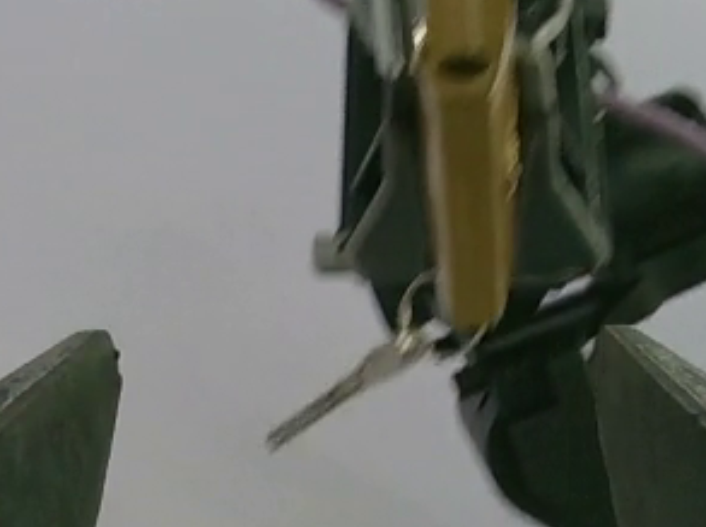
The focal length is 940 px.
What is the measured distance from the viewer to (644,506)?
0.12 metres

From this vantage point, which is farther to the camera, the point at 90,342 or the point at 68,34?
the point at 68,34

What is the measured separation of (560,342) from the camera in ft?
1.09

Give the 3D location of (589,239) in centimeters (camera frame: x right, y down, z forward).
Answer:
(5.5, -0.6, 21.9)

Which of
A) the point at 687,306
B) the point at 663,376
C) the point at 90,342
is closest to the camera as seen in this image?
the point at 663,376

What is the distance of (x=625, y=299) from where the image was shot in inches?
13.31

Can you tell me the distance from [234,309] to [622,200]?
45.0cm

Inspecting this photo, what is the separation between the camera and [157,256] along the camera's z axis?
0.74 meters

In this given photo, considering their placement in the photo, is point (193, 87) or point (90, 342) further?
point (193, 87)

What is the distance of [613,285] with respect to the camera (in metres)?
0.34

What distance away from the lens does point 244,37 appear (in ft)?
2.38

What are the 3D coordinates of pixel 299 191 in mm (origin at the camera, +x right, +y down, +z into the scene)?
(-40, -56, 721)

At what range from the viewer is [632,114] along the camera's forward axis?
32.6cm

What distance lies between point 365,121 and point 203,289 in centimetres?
49.8

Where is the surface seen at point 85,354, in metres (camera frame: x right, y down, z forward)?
(-0.037, 0.013, 0.132)

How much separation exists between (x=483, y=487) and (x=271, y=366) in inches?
7.23

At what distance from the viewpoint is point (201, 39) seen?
72.9 cm

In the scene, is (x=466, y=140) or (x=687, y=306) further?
(x=687, y=306)

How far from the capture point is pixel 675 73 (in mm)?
683

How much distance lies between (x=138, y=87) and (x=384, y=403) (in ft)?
1.02

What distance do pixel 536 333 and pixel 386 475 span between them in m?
0.41

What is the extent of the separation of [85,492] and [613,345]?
0.08m

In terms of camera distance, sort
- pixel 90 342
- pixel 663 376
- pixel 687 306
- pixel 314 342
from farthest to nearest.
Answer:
pixel 314 342 > pixel 687 306 > pixel 90 342 > pixel 663 376
